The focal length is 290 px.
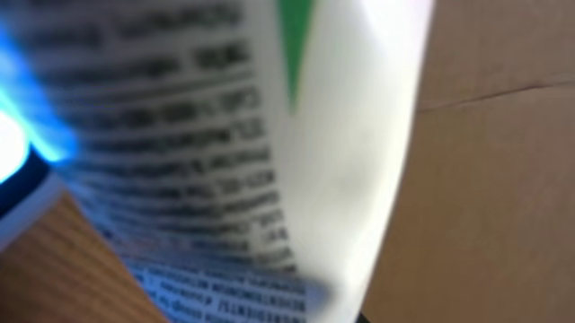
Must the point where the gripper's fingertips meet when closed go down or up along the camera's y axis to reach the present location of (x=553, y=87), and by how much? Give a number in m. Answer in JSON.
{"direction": "up", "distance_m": 0.070}

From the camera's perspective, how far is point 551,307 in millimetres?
240

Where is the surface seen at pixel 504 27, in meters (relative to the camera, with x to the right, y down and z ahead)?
(0.095, -0.057, 0.124)

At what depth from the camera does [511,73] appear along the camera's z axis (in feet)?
0.444

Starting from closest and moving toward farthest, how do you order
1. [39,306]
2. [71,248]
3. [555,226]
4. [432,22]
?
[432,22]
[39,306]
[71,248]
[555,226]

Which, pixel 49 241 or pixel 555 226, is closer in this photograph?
pixel 49 241

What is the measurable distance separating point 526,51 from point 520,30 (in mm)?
11

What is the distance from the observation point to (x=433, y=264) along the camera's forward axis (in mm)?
225

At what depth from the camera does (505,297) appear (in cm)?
24.2

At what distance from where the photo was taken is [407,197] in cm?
18.7

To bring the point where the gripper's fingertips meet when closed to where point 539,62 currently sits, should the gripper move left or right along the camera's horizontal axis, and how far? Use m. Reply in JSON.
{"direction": "right", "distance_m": 0.116}

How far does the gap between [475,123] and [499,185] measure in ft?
0.168

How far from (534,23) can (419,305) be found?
9.31 inches

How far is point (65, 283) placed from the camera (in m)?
0.161

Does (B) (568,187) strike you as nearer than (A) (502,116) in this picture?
No

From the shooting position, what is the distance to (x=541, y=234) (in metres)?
0.195

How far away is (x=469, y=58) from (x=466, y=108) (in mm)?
26

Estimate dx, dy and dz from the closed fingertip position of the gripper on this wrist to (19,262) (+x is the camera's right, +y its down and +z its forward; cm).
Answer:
(-13.1, 1.6, 4.8)

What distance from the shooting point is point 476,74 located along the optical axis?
0.137 metres

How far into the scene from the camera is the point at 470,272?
0.746 feet

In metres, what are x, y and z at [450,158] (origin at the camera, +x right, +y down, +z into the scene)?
(0.095, -0.001, 0.166)

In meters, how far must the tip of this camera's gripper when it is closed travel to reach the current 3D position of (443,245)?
0.167

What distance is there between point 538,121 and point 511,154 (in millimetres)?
22

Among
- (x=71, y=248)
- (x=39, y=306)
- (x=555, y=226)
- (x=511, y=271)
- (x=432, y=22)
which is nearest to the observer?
(x=432, y=22)

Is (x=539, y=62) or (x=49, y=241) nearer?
(x=539, y=62)

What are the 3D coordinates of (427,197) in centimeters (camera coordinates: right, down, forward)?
(9.1, 2.4, 18.5)
